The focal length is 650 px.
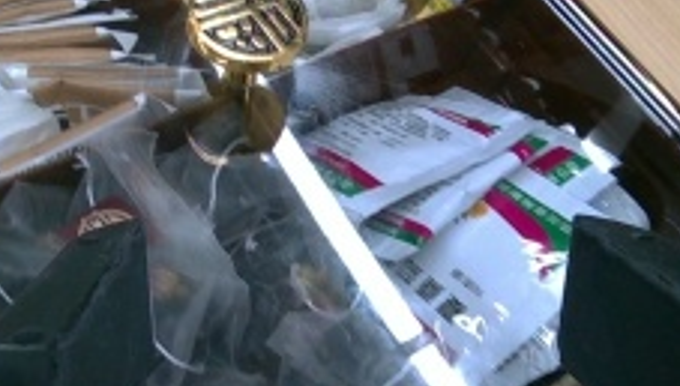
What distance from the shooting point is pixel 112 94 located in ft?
0.62

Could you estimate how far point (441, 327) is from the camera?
192 mm

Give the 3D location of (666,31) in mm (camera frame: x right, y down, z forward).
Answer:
(167, -83, 346)

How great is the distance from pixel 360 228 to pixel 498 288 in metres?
0.04

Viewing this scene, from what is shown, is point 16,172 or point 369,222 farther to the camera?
point 369,222

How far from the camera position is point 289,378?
16.1 cm

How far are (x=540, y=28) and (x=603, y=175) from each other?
63 mm

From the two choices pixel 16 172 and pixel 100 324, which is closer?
pixel 100 324

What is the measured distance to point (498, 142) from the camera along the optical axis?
0.725 ft

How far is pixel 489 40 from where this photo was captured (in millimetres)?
273

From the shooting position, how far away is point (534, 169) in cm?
22.5

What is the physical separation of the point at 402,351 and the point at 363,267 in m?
0.03

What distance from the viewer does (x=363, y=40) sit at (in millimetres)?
222

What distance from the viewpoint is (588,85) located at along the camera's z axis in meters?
0.25

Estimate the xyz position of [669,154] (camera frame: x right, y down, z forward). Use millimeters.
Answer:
(112, -13, 229)

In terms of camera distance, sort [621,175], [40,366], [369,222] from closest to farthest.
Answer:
[40,366] < [369,222] < [621,175]

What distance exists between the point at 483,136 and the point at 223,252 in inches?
4.01

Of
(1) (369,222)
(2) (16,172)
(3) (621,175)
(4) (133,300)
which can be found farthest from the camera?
(3) (621,175)

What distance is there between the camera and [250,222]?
177 mm

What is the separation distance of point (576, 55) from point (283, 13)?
0.403ft

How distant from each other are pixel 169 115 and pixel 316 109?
0.06 meters

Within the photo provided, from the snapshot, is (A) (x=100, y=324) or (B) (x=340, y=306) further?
(B) (x=340, y=306)

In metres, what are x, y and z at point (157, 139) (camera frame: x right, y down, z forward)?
(-0.052, -0.015, 0.184)
